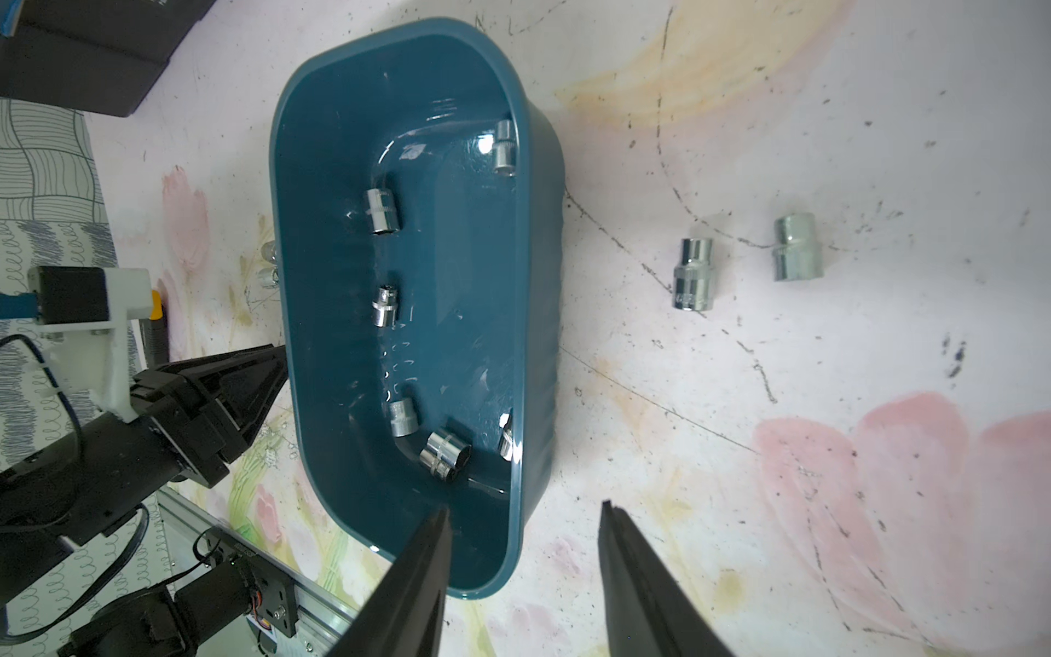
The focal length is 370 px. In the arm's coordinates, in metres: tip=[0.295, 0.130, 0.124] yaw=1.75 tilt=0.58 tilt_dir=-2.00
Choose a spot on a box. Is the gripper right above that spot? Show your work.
Box: pixel (455, 263)
Where the gripper would land: (625, 396)
Gap right in the picture ≈ -0.108 m
Gap up in the picture ≈ 0.065 m
Picture right, in the arm's axes = (cos(yaw), sin(yaw)) = (cos(1.75), sin(1.75)) = (-0.178, 0.984)
Picture up, in the arm's axes = (-sin(yaw), cos(yaw)) = (-0.984, -0.178)
Move = gap right × picture right + gap up × picture up = -0.108 × (-0.178, 0.984) + 0.065 × (-0.984, -0.178) = (-0.045, -0.118) m
Goal = tip + move = (0.295, 0.130) + (-0.045, -0.118) = (0.250, 0.012) m
Distance to move = √((-0.045)² + (-0.118)²) = 0.126 m
Lined up (within 0.02 m)? 0.126 ≥ 0.02, so no
